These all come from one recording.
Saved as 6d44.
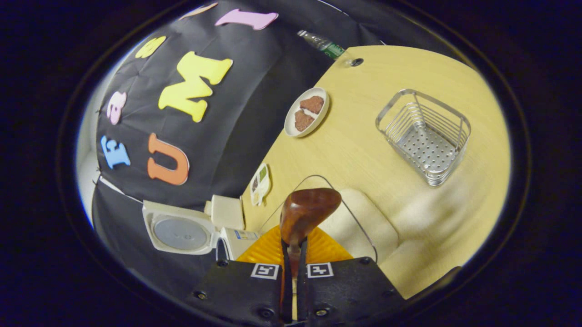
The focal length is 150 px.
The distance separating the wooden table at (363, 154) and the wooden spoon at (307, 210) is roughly 23.2 cm.
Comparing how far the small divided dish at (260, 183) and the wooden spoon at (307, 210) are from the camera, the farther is the small divided dish.
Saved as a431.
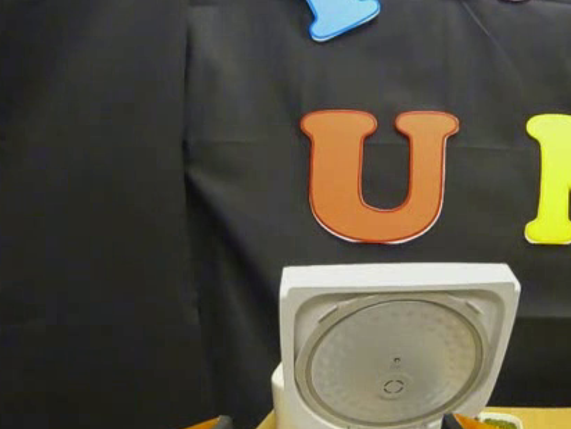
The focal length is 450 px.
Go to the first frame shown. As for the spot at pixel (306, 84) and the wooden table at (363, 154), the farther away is the spot at pixel (306, 84).
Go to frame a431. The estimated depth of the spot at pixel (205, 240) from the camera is 94.2 cm.
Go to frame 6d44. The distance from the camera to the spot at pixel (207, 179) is 73.7 cm.
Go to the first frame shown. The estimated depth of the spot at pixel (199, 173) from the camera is 70.3 cm.
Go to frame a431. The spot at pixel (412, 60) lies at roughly 81.5 cm from the camera.
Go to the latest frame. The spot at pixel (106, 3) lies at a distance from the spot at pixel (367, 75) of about 55.5 cm.
